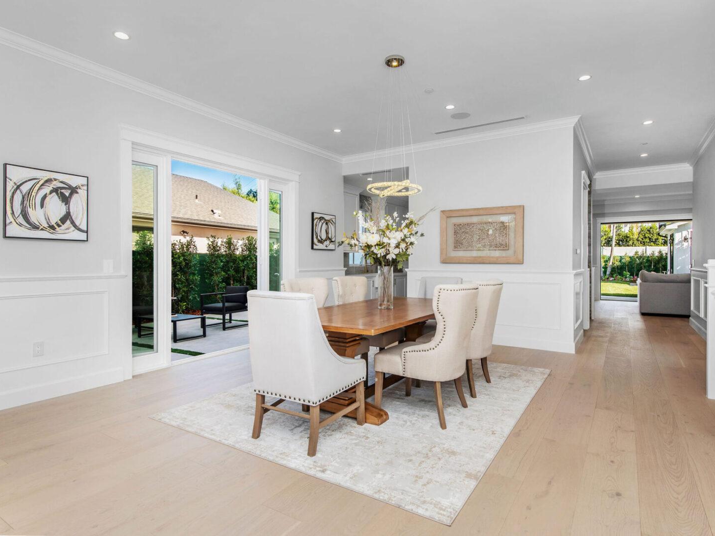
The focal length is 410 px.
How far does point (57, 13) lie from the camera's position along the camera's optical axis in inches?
110

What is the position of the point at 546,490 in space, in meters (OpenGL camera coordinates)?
(0.91, -1.06, -1.92)

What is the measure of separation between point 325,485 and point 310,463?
0.22 metres

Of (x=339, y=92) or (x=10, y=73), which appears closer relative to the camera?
(x=10, y=73)

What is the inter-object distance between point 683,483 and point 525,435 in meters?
0.79

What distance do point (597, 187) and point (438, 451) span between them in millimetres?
7113

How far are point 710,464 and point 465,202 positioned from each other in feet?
12.8

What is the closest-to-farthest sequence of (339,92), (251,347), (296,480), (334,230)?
(296,480) < (251,347) < (339,92) < (334,230)

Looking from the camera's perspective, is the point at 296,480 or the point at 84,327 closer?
the point at 296,480

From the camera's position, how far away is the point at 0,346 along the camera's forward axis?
3.06 m

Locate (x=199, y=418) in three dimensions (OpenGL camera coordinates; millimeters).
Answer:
(-1092, -1043, -2865)

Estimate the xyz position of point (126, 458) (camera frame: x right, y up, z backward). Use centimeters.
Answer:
(-128, -106, -229)

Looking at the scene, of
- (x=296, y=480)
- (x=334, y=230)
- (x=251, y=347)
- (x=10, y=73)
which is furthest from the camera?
(x=334, y=230)

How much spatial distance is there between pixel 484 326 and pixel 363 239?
1.17 m

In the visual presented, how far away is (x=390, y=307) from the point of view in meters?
3.47

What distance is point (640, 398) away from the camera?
319 cm

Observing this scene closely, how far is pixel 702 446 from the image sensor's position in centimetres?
234

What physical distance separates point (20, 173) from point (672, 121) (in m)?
6.51

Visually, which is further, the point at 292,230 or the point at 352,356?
the point at 292,230

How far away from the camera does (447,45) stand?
3119 mm

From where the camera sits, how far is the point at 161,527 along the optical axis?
1691 millimetres

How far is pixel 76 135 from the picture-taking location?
11.3ft

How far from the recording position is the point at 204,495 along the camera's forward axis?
193cm
